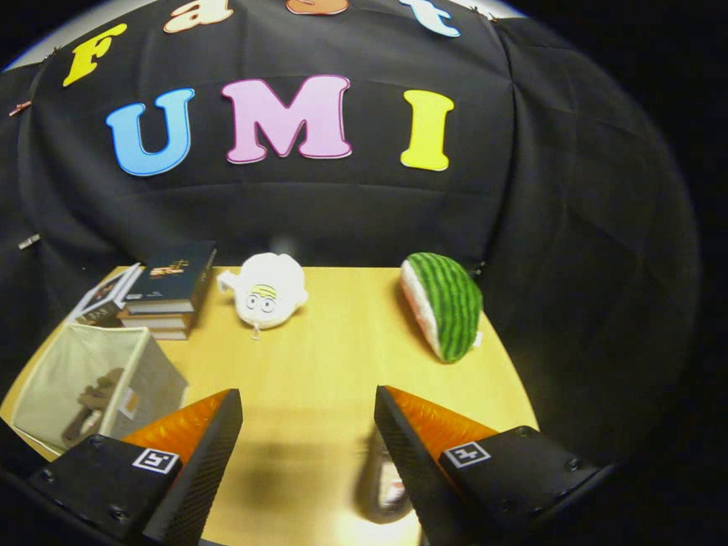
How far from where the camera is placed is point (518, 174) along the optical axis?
81.6 centimetres

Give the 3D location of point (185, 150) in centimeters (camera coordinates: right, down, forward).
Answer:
(-50.3, -43.6, 61.2)

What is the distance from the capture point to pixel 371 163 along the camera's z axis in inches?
30.41

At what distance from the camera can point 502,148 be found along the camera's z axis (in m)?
0.80

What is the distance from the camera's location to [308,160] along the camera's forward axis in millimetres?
728

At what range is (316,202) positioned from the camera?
2.656 ft

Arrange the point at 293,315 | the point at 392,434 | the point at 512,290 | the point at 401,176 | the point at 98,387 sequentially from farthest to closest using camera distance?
the point at 512,290 → the point at 401,176 → the point at 293,315 → the point at 98,387 → the point at 392,434

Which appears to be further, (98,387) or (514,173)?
(514,173)

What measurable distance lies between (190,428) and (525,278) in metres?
1.02

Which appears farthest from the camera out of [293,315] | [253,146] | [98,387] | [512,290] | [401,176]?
[512,290]

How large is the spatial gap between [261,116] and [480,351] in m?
0.87

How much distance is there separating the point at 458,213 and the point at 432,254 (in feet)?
1.39

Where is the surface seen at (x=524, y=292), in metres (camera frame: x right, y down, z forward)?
(0.586, 0.070, 0.868)

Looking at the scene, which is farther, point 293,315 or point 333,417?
point 293,315

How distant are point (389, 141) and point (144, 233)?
87.8 centimetres

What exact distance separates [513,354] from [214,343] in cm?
100.3

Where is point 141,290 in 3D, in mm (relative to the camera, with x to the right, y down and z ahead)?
(-456, 39, 432)

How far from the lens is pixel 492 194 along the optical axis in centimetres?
90.3

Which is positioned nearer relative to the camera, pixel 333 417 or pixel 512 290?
pixel 333 417

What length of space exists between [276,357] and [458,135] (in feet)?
2.95

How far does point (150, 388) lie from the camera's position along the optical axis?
0.25 metres

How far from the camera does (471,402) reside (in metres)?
0.41

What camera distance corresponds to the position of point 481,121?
735mm
